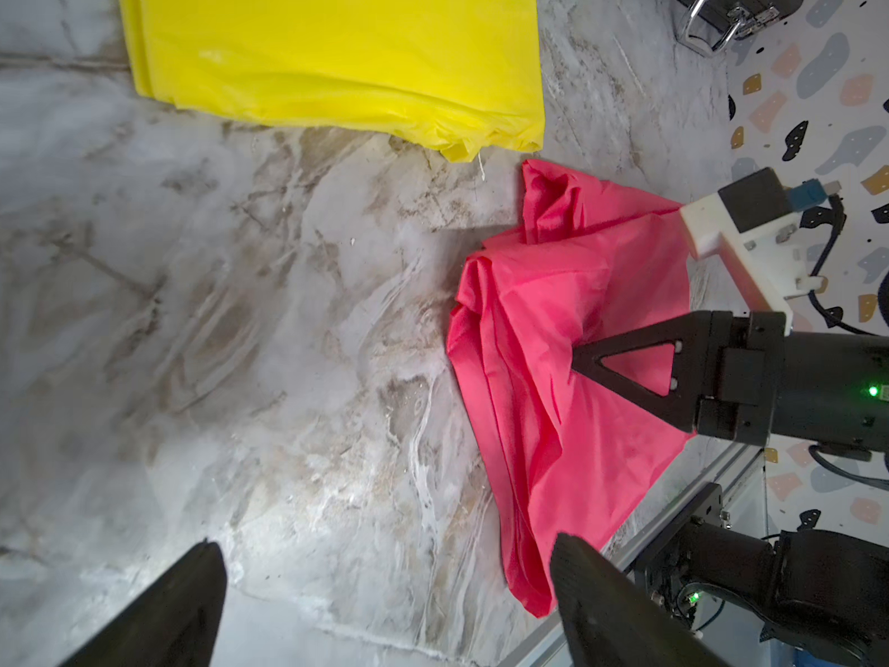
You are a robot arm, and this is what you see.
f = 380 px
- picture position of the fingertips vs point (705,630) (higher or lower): higher
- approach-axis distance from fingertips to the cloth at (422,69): 16.7 cm
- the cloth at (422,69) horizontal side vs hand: right
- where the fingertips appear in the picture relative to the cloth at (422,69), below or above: below
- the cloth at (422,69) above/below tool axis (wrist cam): up 11.7 cm
